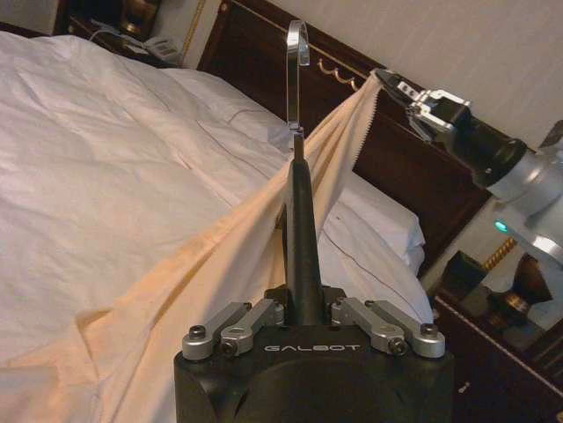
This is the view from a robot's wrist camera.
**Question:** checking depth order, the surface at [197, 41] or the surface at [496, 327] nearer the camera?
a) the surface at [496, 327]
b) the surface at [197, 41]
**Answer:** a

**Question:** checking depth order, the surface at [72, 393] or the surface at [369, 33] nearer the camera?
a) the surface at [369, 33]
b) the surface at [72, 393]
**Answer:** b

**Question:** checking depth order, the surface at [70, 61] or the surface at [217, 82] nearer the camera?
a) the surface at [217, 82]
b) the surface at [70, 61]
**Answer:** b

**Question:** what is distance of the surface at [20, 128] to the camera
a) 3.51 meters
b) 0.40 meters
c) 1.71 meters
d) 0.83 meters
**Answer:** d

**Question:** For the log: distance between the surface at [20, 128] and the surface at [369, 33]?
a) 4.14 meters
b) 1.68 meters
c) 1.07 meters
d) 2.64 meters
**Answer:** b

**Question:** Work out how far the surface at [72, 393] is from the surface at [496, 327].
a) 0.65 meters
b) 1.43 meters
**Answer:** b

